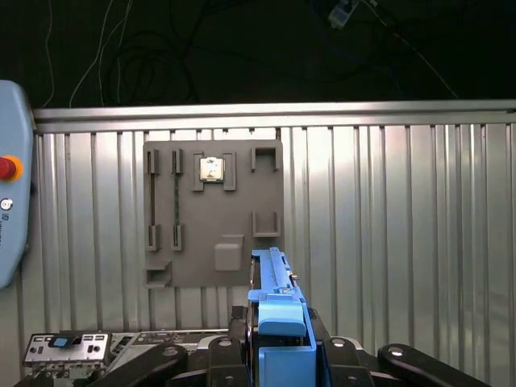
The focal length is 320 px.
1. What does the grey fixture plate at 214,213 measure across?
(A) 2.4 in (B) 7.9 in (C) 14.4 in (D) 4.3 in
(B) 7.9 in
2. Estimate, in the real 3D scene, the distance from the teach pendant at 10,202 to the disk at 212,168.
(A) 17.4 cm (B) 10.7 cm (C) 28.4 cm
(C) 28.4 cm
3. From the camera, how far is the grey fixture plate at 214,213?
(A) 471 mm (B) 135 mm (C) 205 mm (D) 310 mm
(A) 471 mm
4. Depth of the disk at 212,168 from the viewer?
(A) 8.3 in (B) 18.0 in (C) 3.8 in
(B) 18.0 in
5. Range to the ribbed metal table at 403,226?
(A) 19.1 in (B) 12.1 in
(A) 19.1 in
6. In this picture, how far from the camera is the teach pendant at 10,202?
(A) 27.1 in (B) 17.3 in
(B) 17.3 in
